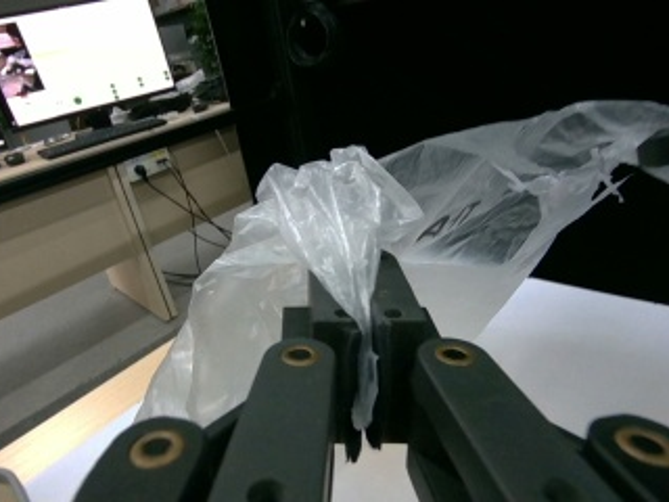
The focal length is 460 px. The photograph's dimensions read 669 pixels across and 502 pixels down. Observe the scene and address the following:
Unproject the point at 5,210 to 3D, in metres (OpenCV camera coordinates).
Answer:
(-1.013, -0.125, 1.335)

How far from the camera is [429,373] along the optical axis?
69 mm

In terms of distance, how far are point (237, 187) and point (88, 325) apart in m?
0.902

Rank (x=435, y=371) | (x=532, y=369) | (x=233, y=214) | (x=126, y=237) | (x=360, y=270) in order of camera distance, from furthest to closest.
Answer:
(x=233, y=214)
(x=126, y=237)
(x=532, y=369)
(x=360, y=270)
(x=435, y=371)

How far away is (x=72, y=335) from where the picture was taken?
6.190 ft

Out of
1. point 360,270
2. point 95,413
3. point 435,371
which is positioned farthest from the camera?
point 95,413

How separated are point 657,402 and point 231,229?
66.30 inches

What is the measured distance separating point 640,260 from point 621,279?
0.214 ft

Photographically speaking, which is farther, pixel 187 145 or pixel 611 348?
pixel 187 145

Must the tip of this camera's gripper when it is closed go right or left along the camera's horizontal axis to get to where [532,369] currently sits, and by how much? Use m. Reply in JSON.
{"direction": "right", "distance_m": 0.179}

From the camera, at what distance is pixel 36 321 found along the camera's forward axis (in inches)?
80.38

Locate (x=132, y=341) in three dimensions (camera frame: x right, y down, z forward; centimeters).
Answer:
(-82.0, 36.9, 179.6)

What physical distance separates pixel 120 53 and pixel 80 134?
1.112 feet

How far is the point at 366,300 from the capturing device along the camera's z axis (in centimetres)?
9.3

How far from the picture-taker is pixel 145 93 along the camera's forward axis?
5.722 feet

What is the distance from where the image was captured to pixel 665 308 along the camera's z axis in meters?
0.483

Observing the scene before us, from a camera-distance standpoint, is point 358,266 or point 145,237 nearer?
point 358,266

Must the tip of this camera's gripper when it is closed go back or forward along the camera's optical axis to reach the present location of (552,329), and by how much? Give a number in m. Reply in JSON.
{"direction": "forward", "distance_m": 0.363}

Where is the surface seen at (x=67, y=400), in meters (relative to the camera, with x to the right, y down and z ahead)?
(-0.929, 0.521, 1.524)

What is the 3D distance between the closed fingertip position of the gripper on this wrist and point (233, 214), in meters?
1.876

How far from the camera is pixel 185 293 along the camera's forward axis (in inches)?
80.38

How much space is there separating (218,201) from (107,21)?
761 mm

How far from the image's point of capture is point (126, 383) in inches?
20.27

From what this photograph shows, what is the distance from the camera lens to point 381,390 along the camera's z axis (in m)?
0.082

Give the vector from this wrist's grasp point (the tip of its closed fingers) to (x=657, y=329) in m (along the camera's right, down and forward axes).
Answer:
(0.311, 0.069, 0.343)

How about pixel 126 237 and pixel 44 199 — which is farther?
pixel 126 237

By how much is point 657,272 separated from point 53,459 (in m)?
1.185
